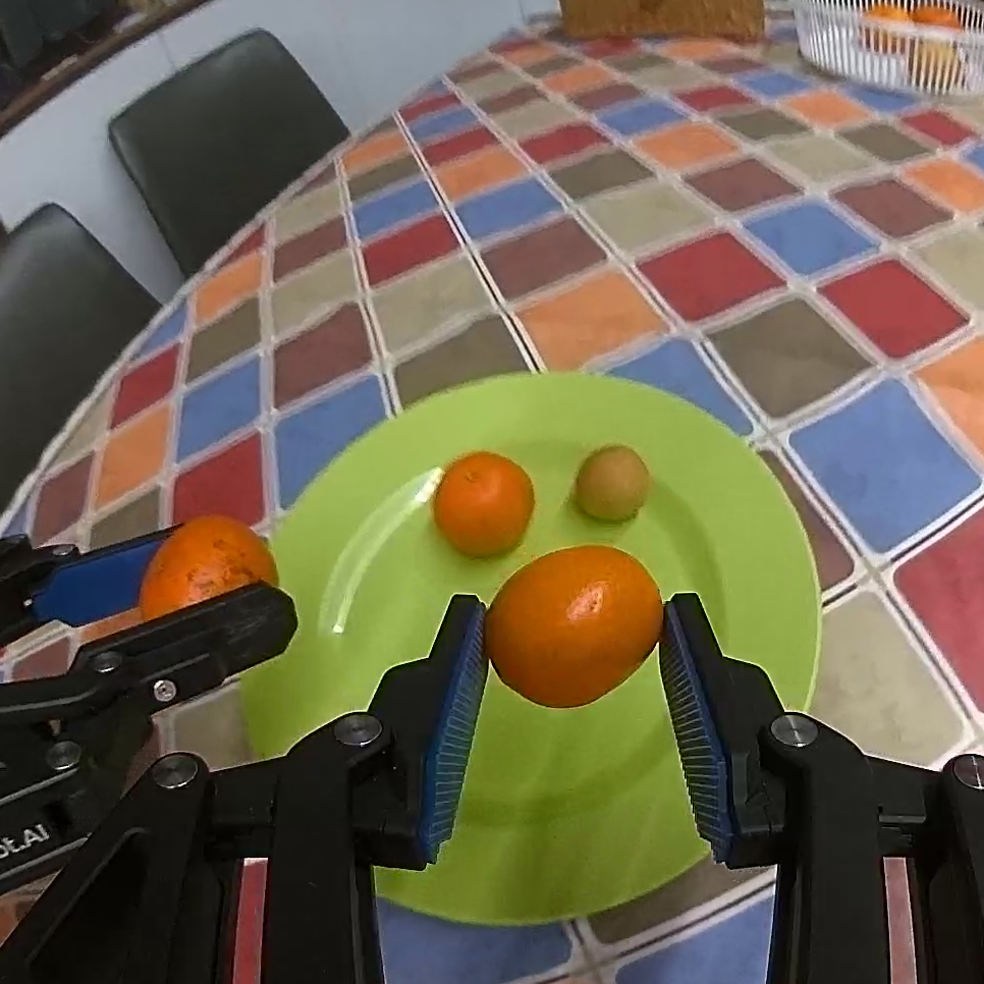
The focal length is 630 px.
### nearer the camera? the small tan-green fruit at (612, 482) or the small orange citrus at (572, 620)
small orange citrus

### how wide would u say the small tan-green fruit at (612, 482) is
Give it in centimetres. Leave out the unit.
2.8

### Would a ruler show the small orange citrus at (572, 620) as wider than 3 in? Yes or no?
no

